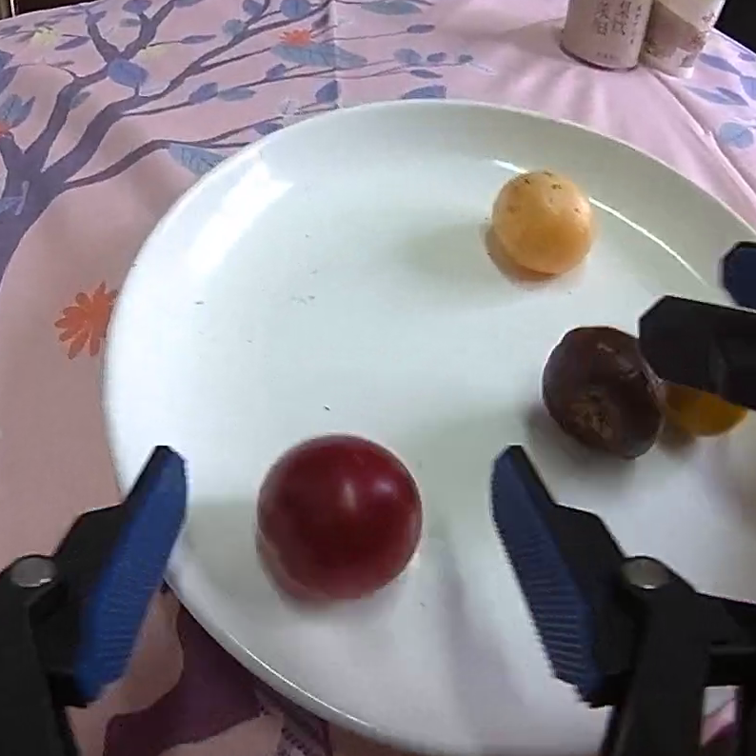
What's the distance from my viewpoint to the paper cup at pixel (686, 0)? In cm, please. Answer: 34.2 cm
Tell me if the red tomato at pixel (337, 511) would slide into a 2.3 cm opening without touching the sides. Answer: Nope
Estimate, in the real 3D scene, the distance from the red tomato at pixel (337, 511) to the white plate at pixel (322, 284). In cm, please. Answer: 11.1 cm
